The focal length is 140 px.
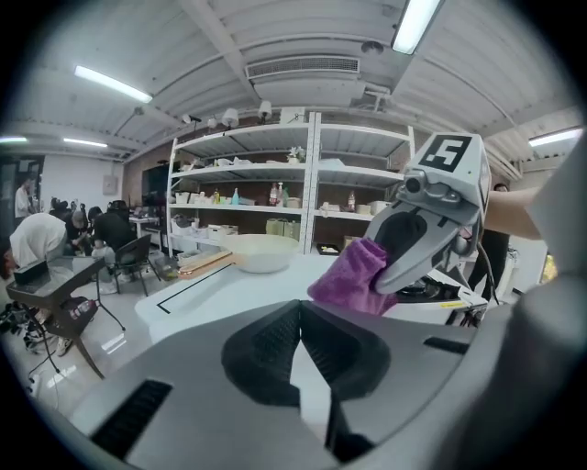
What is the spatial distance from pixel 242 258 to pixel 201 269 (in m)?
0.137

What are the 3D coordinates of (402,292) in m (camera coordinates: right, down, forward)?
(0.215, 0.117, 0.229)

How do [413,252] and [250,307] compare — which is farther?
[250,307]

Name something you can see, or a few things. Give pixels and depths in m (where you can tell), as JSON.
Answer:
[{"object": "stove", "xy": [430, 293]}, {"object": "cloth", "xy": [353, 280], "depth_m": 0.101}]

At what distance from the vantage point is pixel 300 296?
0.340 m

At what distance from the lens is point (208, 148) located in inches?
62.73

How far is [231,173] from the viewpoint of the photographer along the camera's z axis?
148.9 centimetres

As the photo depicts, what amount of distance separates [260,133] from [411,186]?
1665mm

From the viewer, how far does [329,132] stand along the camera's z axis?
1.207m

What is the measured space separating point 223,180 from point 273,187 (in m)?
1.209

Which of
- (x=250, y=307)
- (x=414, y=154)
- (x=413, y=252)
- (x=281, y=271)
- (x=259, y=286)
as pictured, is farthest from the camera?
(x=414, y=154)

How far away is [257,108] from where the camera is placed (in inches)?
65.05

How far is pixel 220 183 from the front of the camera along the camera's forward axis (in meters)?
2.037

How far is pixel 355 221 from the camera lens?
180.6cm

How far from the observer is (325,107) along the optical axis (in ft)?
4.844

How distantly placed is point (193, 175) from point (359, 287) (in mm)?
2146

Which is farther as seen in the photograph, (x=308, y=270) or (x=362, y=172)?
(x=362, y=172)

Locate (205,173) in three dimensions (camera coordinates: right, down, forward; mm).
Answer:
(-1109, -750, 1454)
